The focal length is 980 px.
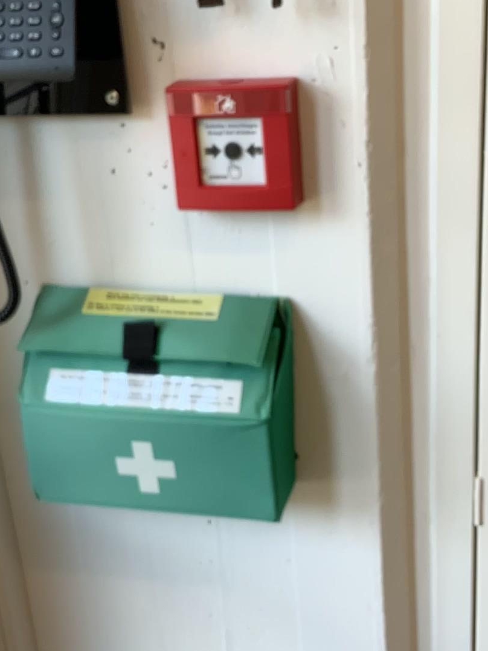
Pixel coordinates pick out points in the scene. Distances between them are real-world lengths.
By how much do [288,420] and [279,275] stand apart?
184 mm

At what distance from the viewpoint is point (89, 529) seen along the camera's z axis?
1.31 metres

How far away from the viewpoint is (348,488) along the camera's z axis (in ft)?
3.85

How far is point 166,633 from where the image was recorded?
1348mm

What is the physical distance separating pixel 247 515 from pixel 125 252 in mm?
333

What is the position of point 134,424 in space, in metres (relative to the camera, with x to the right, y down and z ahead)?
(-0.12, 0.11, 1.10)

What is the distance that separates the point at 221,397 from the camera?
3.52 feet

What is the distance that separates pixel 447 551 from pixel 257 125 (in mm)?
588

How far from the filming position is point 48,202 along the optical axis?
114 cm

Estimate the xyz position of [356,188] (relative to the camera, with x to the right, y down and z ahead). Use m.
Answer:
(0.12, -0.14, 1.03)

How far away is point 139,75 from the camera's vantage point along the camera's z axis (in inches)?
41.3

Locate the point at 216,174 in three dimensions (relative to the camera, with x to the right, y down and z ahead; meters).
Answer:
(-0.03, -0.16, 1.04)

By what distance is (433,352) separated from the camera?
113 cm

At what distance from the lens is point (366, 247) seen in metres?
1.06

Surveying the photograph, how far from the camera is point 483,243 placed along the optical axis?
1058 mm
